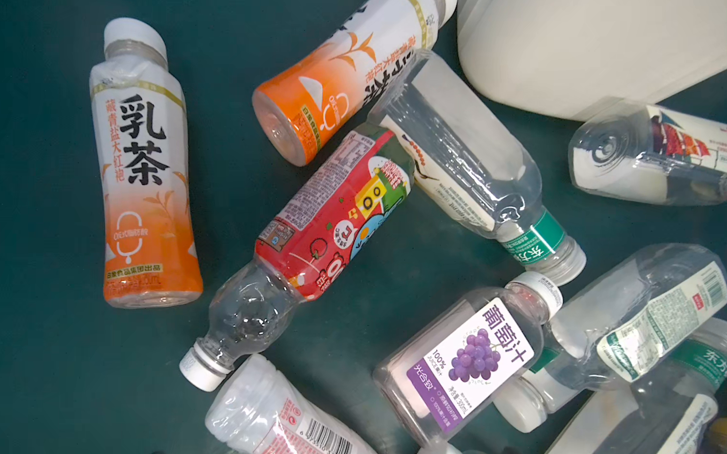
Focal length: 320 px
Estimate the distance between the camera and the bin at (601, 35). about 255 mm
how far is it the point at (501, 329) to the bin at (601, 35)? about 200 mm
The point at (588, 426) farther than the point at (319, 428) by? about 73 mm
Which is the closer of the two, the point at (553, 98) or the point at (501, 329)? the point at (501, 329)
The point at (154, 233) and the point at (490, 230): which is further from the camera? the point at (490, 230)
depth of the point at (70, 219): about 228 mm
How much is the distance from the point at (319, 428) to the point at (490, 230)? about 186 mm
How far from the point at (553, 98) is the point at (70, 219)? about 405 mm
